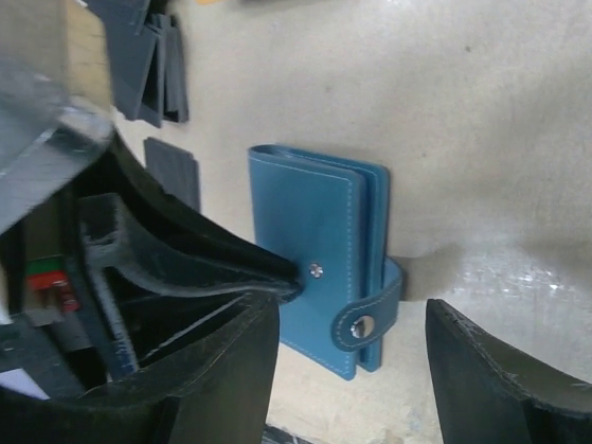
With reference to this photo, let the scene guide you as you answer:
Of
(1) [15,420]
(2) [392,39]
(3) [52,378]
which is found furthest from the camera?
(2) [392,39]

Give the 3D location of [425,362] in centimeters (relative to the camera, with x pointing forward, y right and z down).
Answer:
(20.4, 5.9, 6.5)

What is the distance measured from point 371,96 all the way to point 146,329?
0.129 meters

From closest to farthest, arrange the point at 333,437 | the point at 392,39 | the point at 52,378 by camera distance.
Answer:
1. the point at 52,378
2. the point at 392,39
3. the point at 333,437

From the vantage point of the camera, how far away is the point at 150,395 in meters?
0.071

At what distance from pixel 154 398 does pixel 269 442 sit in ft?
0.942

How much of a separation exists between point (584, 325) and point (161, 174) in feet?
0.900

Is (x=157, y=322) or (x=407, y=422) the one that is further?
(x=407, y=422)

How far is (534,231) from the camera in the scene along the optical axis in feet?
0.500

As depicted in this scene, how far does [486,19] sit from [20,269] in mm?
155

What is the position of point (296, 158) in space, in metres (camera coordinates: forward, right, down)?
(0.218, 0.001, -0.030)

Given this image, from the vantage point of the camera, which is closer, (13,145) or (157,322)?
(13,145)

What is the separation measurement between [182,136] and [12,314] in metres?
0.200

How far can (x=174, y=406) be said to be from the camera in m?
0.065

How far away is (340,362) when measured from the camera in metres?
0.222

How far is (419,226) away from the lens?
7.39 inches

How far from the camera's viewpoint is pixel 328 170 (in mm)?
197

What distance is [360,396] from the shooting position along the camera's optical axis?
24.2cm

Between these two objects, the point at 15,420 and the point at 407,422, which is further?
the point at 407,422

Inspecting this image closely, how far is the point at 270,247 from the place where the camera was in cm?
24.0

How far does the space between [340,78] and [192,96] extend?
0.117 metres

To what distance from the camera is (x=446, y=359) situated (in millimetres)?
105

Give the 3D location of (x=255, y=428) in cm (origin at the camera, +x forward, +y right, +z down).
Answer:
(11.2, -1.0, 5.0)
